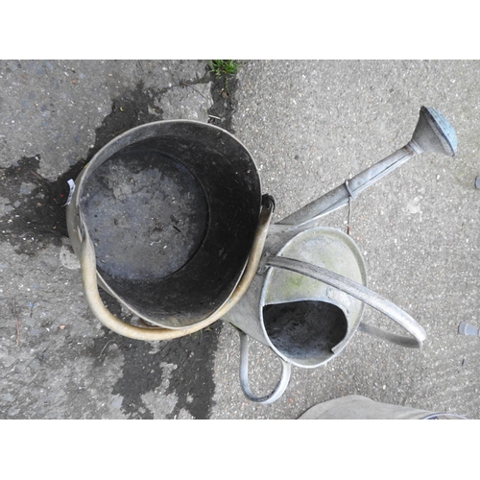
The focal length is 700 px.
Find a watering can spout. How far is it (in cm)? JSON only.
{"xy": [420, 143], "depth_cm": 102.2}
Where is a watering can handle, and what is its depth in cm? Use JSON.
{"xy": [360, 296], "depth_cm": 91.0}
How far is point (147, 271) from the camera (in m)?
1.276
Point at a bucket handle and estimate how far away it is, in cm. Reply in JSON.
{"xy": [161, 331], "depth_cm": 104.8}
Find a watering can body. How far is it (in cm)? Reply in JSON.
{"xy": [303, 298], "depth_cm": 103.6}
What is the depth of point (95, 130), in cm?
123.4
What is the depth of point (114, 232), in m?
1.240
